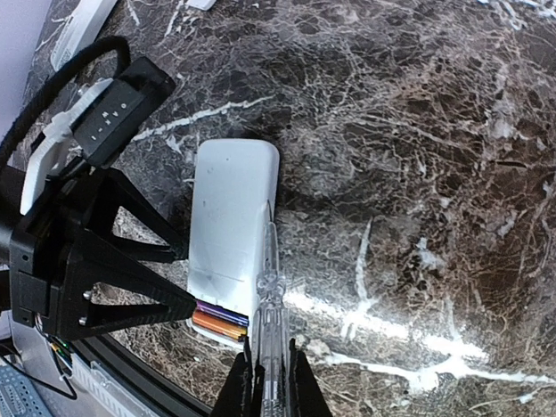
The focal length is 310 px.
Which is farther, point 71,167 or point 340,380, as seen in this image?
point 340,380

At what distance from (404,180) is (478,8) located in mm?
118

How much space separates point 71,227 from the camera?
0.125 m

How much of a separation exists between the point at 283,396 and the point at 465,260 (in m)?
0.122

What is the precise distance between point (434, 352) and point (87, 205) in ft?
0.674

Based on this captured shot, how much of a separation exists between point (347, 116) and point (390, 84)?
0.031m

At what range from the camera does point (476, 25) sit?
128 mm

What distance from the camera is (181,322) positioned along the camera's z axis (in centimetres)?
22.1

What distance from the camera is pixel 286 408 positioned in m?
0.062

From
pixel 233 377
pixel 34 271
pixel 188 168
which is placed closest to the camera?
pixel 233 377

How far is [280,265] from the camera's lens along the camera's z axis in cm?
18.4

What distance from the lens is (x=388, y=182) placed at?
156 mm

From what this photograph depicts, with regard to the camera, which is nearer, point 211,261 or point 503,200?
point 503,200

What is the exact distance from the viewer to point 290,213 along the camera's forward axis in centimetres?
18.0

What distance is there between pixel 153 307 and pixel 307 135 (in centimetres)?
13.4

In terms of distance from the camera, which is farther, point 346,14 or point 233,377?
point 346,14

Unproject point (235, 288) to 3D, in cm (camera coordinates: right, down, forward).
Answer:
(-2.5, 4.8, 17.7)

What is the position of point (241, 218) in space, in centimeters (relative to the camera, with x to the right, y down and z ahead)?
(-2.1, 0.6, 17.5)

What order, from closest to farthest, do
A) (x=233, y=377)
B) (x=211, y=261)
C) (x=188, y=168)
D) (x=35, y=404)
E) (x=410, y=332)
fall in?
(x=233, y=377)
(x=410, y=332)
(x=211, y=261)
(x=188, y=168)
(x=35, y=404)

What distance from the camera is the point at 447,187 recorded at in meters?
0.142

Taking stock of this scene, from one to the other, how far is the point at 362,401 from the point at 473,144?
0.163 meters

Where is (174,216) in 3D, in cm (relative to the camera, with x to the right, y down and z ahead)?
(-7.8, 0.6, 22.1)

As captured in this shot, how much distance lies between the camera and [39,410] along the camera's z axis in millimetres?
388
